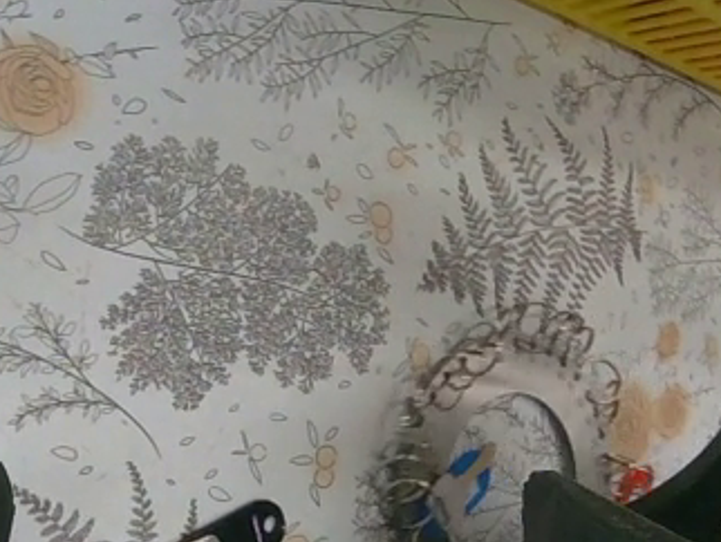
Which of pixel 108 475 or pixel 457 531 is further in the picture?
pixel 457 531

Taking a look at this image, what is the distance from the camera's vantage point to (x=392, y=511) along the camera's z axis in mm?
350

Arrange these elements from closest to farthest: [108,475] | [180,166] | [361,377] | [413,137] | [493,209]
[108,475] < [180,166] < [361,377] < [413,137] < [493,209]

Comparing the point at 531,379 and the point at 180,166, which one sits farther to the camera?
the point at 531,379

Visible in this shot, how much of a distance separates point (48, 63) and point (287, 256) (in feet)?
0.343

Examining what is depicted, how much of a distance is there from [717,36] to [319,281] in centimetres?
21.7

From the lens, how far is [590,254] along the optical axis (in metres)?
0.439

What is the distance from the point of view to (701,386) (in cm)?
50.5

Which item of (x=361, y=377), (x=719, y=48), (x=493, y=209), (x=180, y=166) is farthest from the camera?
(x=719, y=48)

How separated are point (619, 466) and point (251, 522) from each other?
0.742ft

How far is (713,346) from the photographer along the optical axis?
0.513 meters

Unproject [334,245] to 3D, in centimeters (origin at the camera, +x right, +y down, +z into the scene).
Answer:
(-1.0, -0.9, 33.5)

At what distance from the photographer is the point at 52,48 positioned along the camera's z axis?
0.266m

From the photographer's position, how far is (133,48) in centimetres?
28.4

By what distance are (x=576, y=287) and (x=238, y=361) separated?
7.62 inches

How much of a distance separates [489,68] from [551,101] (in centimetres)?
4.3

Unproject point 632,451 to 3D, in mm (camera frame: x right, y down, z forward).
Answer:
(140, 94, 460)

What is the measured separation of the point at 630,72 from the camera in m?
0.462

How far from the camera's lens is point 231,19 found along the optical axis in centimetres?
30.9

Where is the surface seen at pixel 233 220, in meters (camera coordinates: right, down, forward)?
(-0.044, -0.017, 0.306)

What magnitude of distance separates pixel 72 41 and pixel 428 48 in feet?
0.503

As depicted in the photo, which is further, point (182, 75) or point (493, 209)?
point (493, 209)

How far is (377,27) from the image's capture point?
1.157ft
